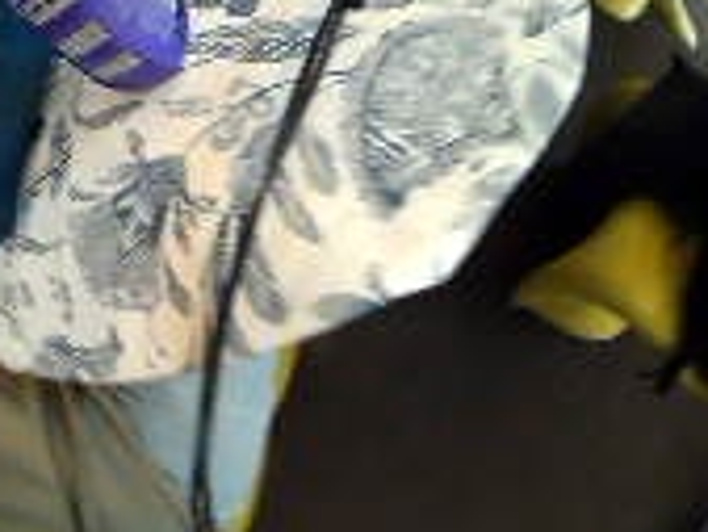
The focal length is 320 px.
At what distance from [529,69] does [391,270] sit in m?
0.134

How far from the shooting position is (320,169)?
0.143 meters

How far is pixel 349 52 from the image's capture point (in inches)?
5.83

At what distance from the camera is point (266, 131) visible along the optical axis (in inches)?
5.61

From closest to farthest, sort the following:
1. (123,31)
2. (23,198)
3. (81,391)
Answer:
(123,31), (23,198), (81,391)

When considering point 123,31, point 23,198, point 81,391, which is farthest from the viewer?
point 81,391

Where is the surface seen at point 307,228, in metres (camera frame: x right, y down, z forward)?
(-0.020, -0.016, 0.141)

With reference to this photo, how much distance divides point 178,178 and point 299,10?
0.386 ft

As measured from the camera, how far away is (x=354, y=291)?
14.0cm

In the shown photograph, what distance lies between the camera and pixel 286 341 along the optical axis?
140 mm

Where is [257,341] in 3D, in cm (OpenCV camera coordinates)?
(-4.2, 3.4, 13.8)

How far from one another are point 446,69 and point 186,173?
142mm

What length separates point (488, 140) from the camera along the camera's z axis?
0.146 meters

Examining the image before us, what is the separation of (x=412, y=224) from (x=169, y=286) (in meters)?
0.116

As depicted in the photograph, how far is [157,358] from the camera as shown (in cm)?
13.4

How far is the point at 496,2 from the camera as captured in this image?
0.154 meters

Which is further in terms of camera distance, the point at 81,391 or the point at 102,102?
the point at 81,391

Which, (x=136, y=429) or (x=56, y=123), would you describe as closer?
(x=56, y=123)

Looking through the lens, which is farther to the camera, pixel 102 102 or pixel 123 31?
pixel 102 102

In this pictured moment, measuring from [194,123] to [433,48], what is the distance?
0.131 meters

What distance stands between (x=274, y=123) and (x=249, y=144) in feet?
0.052

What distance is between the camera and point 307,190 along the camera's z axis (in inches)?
5.59

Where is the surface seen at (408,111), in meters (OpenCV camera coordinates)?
(0.029, -0.072, 0.146)
